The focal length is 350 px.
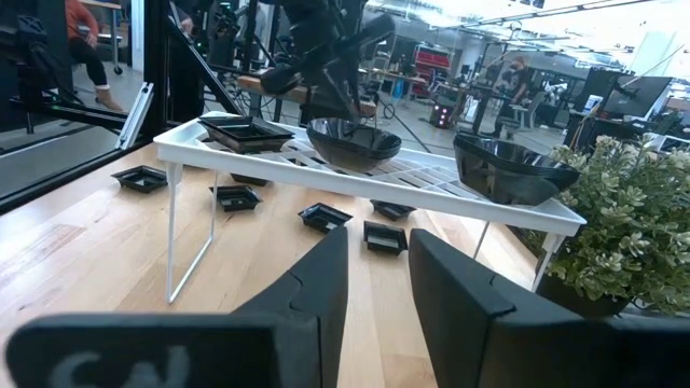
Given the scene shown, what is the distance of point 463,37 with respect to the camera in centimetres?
377.9

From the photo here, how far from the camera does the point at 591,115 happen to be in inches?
138.82

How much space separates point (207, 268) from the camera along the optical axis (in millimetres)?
347

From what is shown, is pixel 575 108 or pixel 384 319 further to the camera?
pixel 575 108

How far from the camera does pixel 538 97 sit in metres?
3.878

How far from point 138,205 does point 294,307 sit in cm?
44.8

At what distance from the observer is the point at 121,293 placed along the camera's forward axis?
294 millimetres

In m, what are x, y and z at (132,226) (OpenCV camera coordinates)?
(-0.238, 0.035, 0.389)

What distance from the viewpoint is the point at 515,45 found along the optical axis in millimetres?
3760

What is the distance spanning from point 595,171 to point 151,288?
0.414m

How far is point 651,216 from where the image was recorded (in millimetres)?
294

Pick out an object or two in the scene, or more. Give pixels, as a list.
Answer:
- person (82, 31)
- tray (392, 210)

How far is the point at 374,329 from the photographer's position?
0.322 metres

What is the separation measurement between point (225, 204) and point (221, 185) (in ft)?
0.281

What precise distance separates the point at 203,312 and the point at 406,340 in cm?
18.1

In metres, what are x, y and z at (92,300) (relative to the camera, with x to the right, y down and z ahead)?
(-0.205, 0.085, 0.280)

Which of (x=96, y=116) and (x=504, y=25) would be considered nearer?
(x=96, y=116)

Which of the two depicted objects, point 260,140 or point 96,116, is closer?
point 260,140
